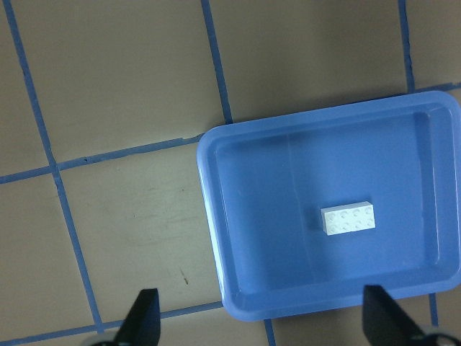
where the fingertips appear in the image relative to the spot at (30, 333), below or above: above
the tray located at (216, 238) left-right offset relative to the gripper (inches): 1.4 to the left
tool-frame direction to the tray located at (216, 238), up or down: down
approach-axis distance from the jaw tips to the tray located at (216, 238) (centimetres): 27.4
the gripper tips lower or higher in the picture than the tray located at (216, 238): lower
